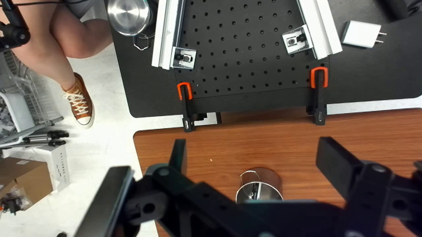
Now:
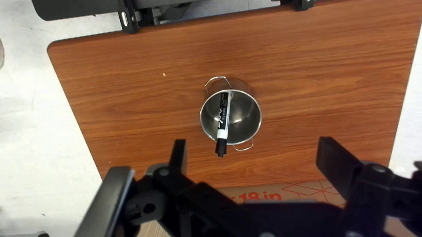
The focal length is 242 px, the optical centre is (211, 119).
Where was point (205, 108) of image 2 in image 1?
[240, 190]
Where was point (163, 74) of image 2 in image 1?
[210, 159]
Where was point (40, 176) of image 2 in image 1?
hidden
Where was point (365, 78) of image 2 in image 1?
hidden
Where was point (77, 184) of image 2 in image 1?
hidden
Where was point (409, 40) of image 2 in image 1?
[416, 151]
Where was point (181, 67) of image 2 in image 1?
[224, 156]
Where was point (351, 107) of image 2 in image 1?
hidden
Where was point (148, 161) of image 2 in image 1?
hidden
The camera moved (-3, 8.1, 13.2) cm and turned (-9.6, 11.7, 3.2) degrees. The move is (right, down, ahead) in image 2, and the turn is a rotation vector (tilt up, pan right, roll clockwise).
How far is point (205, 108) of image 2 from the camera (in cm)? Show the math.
In image 1: (240, 190)
Lens distortion: small
With the camera's turn undone = (240, 190) rotated by (9.6, -11.7, -3.2) degrees = (193, 147)
Shift in y = 147 - 108 = 39 px
Pixels from centre = 147 - 119 = 28 px
Depth = (focal length · move down - pixels from centre · move ahead) / shift = (242 · 8.1 - 28 · 13.2) / 39 = (1960.2 - 369.6) / 39 = 1590.6 / 39 = 40.8 cm
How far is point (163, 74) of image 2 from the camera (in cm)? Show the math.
In image 1: (210, 159)
Lens distortion: small
With the camera's turn undone = (210, 159) rotated by (9.6, -11.7, -3.2) degrees = (161, 120)
Shift in y = 120 - 74 = 46 px
Pixels from centre = 120 - 119 = 1 px
Depth = (focal length · move down - pixels from centre · move ahead) / shift = (242 · 8.1 - 1 · 13.2) / 46 = (1960.2 - 13.2) / 46 = 1947 / 46 = 42.3 cm
